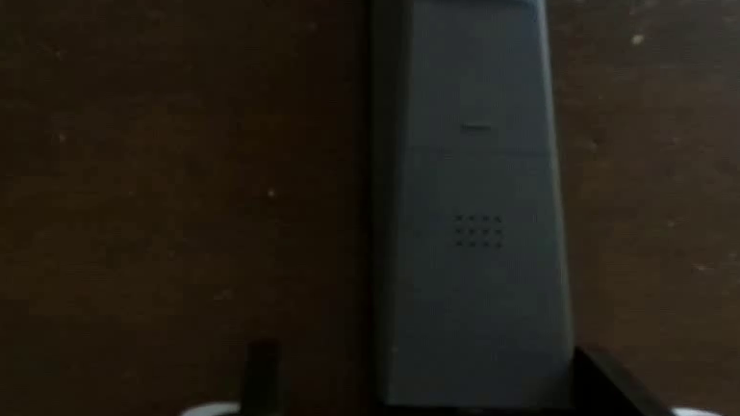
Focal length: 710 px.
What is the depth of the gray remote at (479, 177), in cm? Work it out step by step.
Physical size ≈ 4.4 cm
Edges: (371, 180), (558, 175)
Apparent size = √((558 - 371)² + (180 - 175)²) = 187 px
Distance = focal length × physical size / apparent size = 710 × 4.4 / 187 = 16.7 cm
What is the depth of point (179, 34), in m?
0.189
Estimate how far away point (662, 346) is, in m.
0.177
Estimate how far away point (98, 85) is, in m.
0.185
